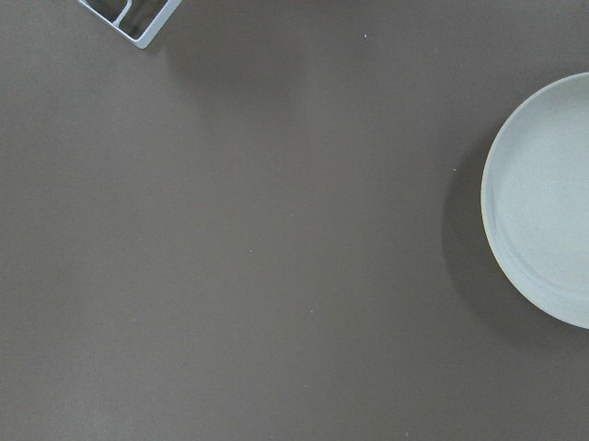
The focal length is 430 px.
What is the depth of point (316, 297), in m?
0.35
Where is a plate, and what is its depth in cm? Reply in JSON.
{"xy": [535, 188], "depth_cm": 34.3}
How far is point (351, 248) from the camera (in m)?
0.35
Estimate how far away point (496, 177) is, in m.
0.34
